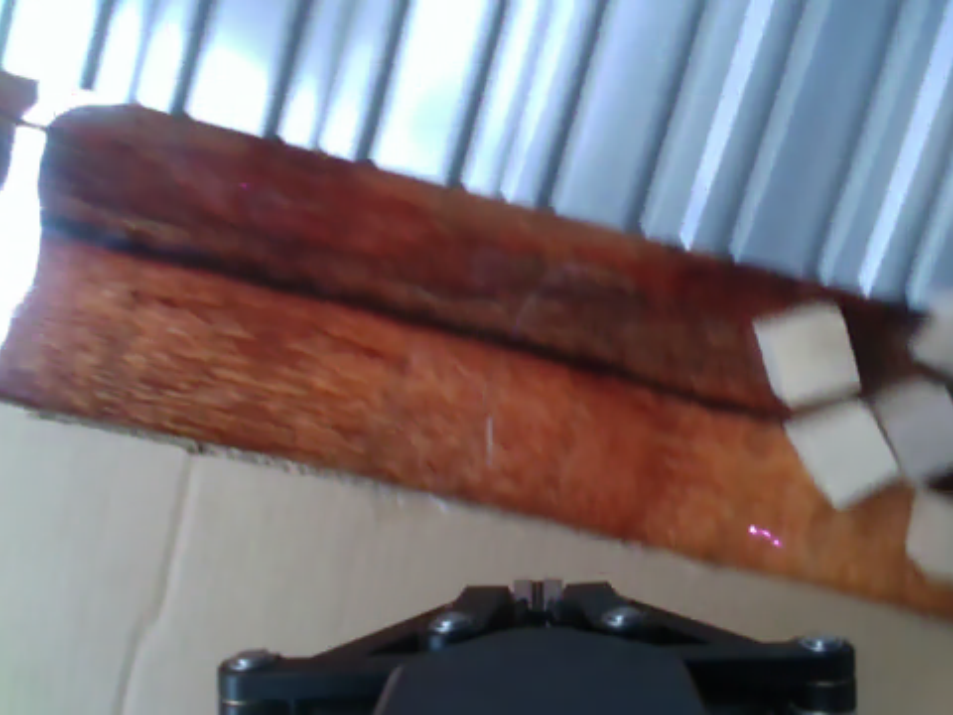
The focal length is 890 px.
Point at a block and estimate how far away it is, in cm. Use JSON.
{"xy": [807, 346], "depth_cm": 36.3}
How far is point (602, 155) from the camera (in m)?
0.386
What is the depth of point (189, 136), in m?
0.385
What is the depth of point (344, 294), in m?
0.391
